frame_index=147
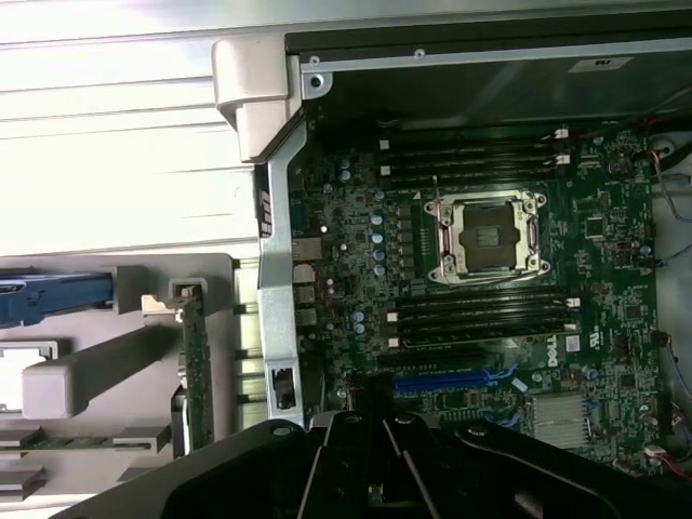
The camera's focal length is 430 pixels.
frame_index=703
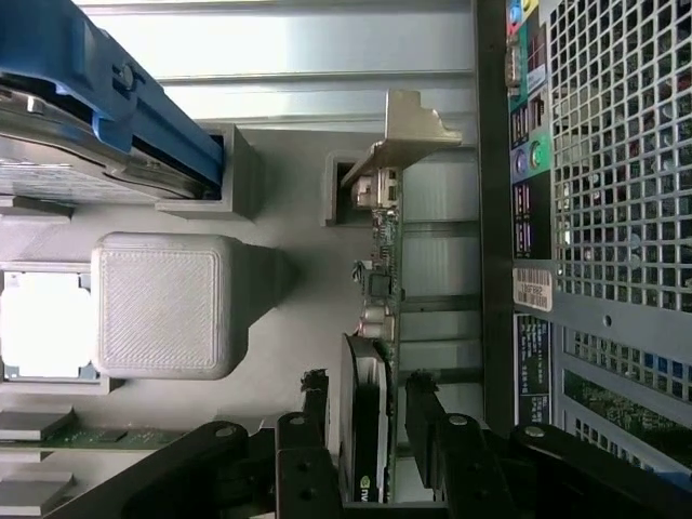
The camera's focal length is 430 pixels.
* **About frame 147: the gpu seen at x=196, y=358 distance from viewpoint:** 31.0 centimetres.
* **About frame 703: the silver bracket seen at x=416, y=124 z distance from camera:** 10.1 centimetres.
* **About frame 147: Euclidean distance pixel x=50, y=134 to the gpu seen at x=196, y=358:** 23.9 centimetres.
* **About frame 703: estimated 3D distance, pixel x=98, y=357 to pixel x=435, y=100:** 20.1 centimetres.
